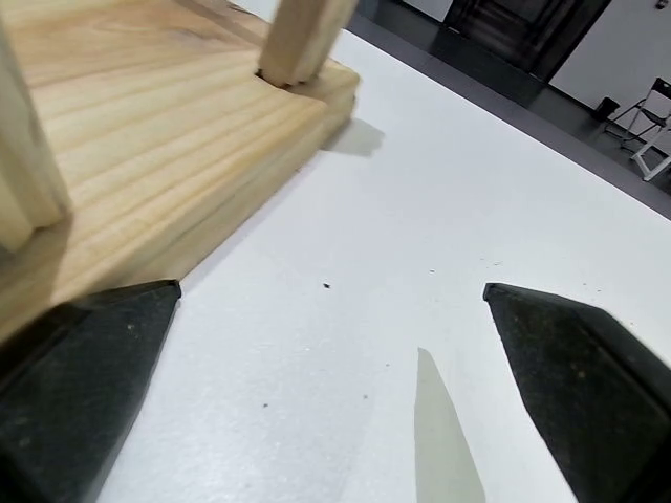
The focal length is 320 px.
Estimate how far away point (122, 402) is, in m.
0.068
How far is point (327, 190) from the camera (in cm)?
15.6
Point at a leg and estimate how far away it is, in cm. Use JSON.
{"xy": [299, 37], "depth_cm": 14.3}
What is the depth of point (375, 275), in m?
0.133
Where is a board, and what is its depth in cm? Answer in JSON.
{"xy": [137, 135], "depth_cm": 10.2}
